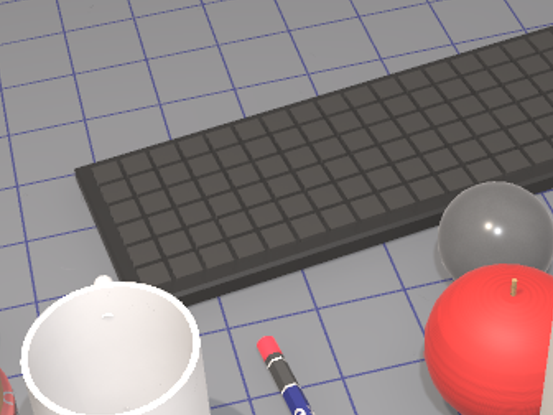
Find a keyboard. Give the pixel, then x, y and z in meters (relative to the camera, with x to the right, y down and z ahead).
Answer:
(369, 162), at (0.056, -0.028, 0.822)

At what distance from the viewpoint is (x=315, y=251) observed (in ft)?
2.546

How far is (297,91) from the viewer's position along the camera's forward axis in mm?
901

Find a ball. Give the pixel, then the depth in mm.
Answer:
(496, 229), 718 mm

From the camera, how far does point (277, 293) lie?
2.529 ft

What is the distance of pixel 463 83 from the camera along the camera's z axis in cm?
87.1

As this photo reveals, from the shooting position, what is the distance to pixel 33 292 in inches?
30.75

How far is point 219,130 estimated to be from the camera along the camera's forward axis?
85.0 cm

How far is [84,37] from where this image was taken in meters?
0.958

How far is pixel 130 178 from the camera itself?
0.822m
